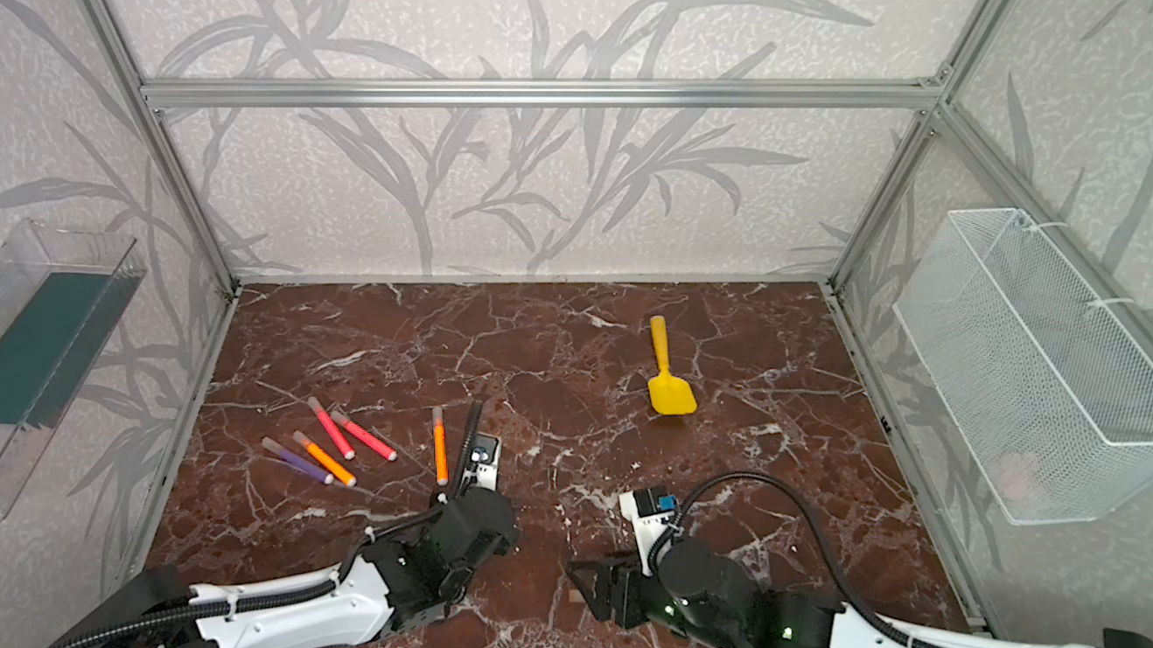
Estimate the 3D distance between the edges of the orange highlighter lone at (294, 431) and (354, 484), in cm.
13.4
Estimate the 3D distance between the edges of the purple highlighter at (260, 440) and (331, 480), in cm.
13.7
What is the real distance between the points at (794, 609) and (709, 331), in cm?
63.6
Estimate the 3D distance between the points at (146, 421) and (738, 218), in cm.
107.5
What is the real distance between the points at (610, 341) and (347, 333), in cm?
47.1
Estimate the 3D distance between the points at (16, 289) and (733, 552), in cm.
97.4
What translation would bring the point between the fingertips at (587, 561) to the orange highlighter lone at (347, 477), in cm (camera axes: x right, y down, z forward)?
-33.7, -6.4, 17.7
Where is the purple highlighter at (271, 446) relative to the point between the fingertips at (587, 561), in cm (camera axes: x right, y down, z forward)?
-46.4, -10.5, 21.4
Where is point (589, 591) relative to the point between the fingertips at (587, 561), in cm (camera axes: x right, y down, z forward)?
-0.5, 1.3, -5.8
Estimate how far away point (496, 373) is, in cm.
110.5
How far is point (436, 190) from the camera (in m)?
1.128
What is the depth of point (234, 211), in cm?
115.3
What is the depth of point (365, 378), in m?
1.097
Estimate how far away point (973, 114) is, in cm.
93.9
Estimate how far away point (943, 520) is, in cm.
98.2
